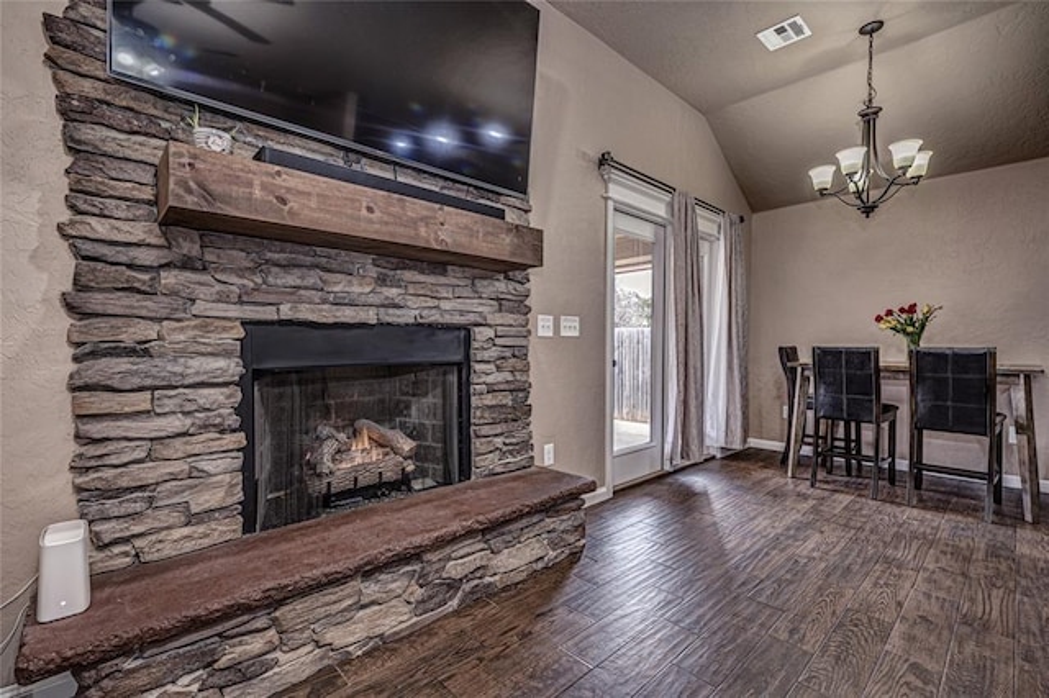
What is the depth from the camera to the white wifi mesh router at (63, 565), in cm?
130.2
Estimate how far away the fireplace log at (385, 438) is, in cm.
242.0
